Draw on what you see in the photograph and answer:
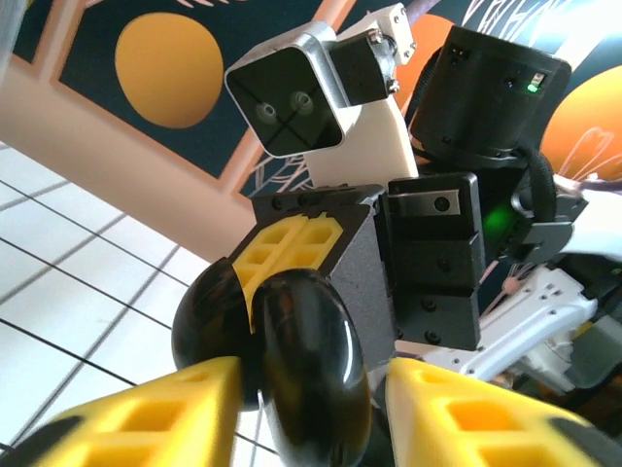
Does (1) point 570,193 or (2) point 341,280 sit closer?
(2) point 341,280

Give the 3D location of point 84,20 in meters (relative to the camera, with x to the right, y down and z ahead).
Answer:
(-0.356, -0.340, 0.602)

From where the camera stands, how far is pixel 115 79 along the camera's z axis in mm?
634

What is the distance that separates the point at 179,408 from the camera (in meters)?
0.068

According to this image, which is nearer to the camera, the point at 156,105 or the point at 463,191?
the point at 463,191

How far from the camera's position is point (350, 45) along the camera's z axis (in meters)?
0.133

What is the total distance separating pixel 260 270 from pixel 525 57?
156mm

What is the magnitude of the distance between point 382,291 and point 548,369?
1.363 metres

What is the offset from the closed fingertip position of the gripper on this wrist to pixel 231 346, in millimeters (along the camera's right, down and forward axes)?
(-21, -6, 3)

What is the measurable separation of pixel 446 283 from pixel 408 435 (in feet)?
0.265

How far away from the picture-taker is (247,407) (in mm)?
98

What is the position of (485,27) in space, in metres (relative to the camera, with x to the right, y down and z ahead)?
(0.275, -0.324, 0.593)

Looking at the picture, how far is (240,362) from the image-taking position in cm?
9.4

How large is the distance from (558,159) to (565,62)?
570mm

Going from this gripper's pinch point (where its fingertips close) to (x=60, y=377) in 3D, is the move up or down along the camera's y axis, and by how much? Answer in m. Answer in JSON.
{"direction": "down", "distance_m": 0.099}

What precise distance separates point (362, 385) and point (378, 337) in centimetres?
5.3

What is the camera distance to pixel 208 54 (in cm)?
61.7

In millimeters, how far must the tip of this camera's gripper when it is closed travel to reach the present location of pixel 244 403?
20

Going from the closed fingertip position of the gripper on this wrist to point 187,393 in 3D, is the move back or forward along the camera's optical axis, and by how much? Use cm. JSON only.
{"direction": "back", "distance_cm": 2.2}

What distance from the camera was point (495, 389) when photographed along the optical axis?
7.3 centimetres

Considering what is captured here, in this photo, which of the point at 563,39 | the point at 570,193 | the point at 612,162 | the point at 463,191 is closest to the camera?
the point at 463,191

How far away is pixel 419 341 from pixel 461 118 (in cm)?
11.3

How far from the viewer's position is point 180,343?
0.324 feet

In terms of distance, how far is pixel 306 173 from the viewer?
686 millimetres

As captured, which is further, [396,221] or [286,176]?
[286,176]

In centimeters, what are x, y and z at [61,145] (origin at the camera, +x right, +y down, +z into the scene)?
(-43.6, -15.9, 67.1)

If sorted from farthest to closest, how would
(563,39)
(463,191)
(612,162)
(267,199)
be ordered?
(612,162)
(563,39)
(267,199)
(463,191)
